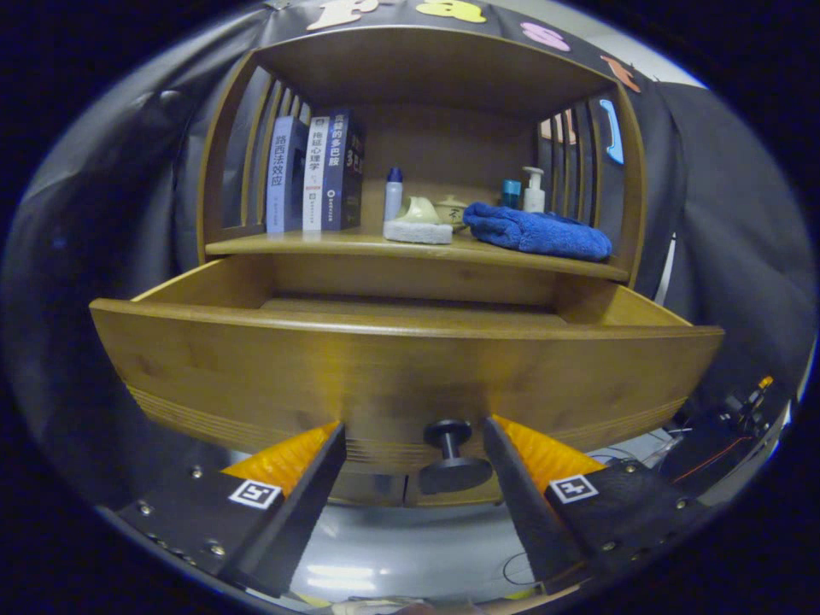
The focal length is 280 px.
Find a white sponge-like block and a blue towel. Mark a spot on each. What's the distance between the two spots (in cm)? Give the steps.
White sponge-like block: pixel (399, 231), depth ≈ 29.4 cm
Blue towel: pixel (535, 233), depth ≈ 29.3 cm
Difference in the image plane ≈ 15.9 cm
Depth difference = 29.4 − 29.3 = 0.1 cm
Distance = √(difference in the image plane² + depth difference²) = √(15.9² + 0.1²) = 15.9 cm
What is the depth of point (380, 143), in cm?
51.4
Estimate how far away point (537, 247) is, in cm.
30.3
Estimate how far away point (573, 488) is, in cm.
6.4
